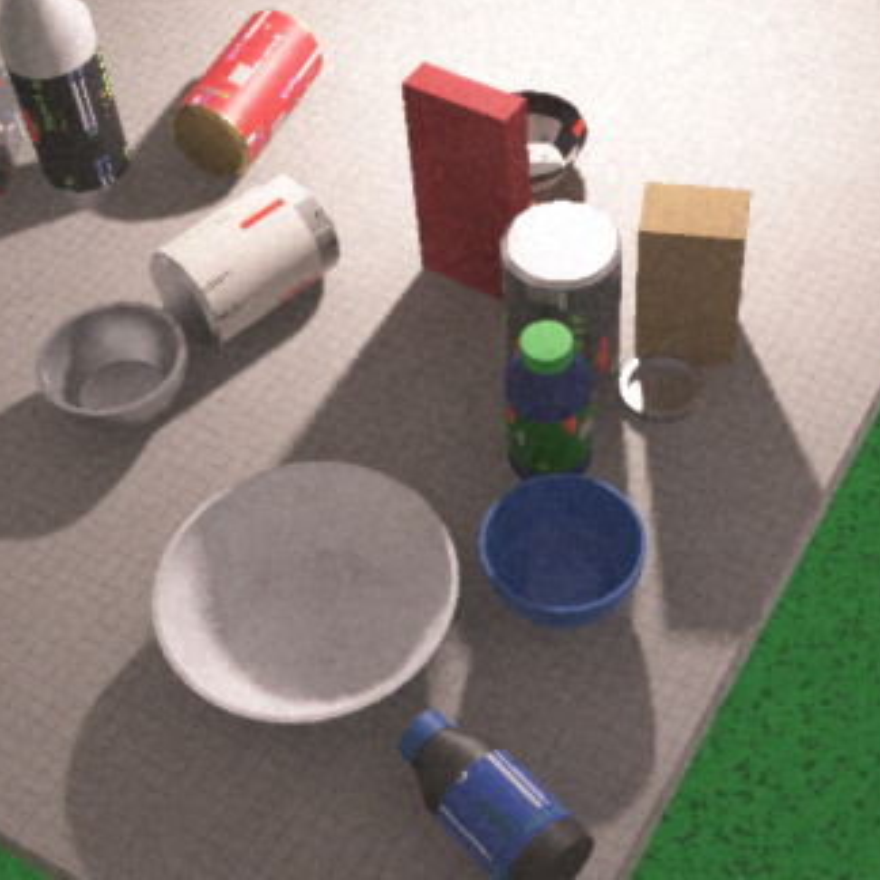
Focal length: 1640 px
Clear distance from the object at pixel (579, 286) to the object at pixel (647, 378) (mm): 6
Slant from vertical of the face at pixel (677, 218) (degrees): 89
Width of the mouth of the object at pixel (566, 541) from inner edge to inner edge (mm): 89
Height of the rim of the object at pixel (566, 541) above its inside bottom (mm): 46
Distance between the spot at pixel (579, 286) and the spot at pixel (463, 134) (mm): 125
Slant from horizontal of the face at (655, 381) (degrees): 1
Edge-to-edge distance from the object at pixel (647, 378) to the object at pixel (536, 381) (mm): 34
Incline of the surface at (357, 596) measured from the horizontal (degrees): 0
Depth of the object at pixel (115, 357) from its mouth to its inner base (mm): 36
